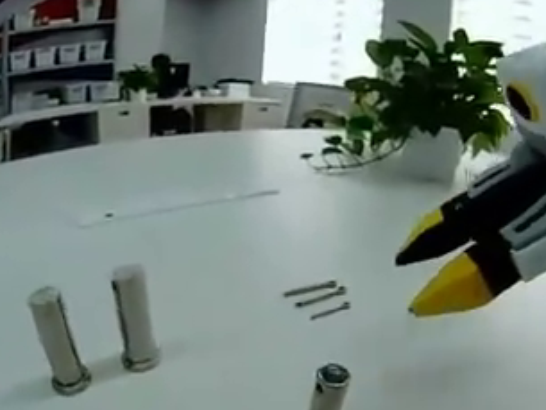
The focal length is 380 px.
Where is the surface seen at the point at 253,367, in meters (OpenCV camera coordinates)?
(-0.012, 0.101, 0.220)

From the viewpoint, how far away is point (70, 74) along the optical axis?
4.400 meters

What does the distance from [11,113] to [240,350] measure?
5278 millimetres

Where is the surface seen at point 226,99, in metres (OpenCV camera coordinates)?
(-0.413, -0.983, 3.386)

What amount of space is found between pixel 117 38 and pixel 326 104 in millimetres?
3905

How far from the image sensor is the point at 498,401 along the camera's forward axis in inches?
7.72

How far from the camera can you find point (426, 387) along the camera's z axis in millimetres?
210

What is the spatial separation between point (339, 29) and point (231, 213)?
3.464 m

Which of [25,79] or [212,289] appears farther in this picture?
[25,79]

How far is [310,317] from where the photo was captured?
0.278m

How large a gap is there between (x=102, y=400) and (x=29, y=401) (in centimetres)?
4.8

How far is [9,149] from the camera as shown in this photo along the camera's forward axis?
3250 millimetres

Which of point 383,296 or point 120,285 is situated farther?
point 383,296

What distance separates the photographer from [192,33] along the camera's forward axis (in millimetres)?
5266

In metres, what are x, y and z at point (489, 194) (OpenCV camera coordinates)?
(0.134, -0.013, 0.209)

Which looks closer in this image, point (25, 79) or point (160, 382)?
point (160, 382)

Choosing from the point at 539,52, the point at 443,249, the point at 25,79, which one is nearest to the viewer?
the point at 539,52

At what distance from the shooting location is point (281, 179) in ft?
2.158

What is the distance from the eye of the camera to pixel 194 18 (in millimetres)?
5222

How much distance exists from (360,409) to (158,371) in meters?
0.125

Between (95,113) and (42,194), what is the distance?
2.474m

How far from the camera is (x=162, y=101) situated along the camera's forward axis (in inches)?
123.93

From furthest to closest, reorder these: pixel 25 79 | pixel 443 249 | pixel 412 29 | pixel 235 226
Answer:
pixel 25 79 → pixel 412 29 → pixel 235 226 → pixel 443 249
